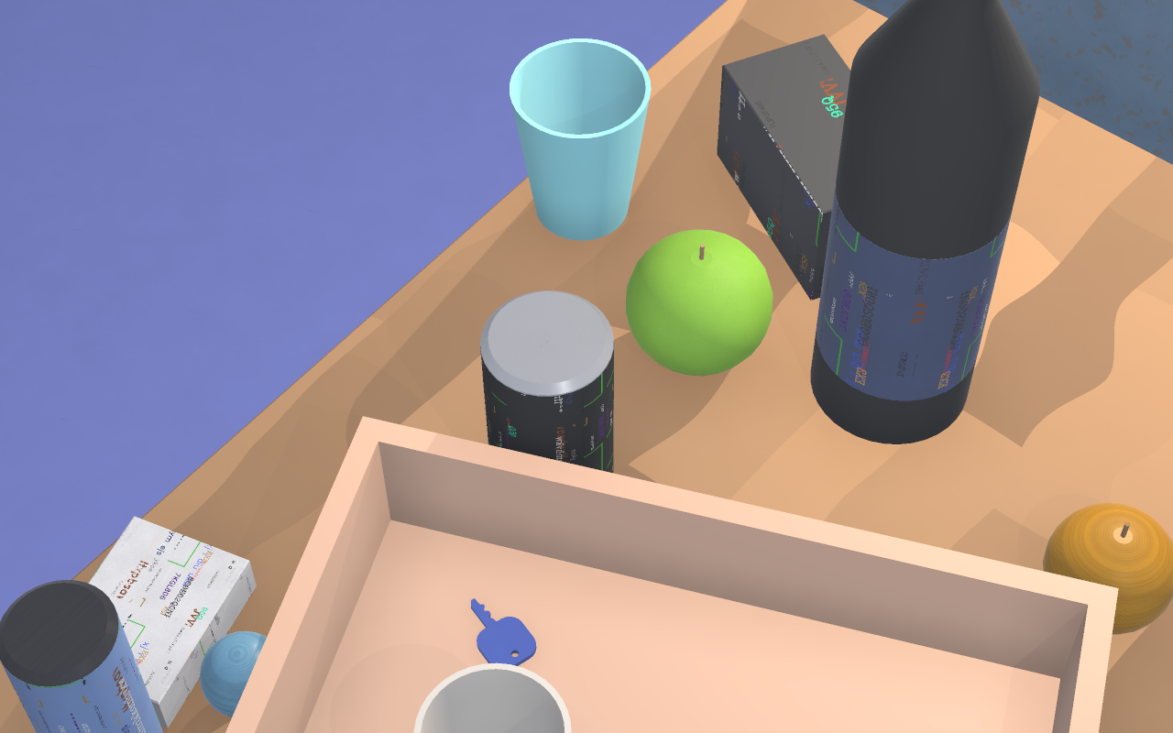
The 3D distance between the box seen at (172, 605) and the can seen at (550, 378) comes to 22 cm.
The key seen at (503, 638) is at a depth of 100 cm.
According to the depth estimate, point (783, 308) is 114 cm from the camera.
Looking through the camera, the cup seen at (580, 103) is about 117 cm away.
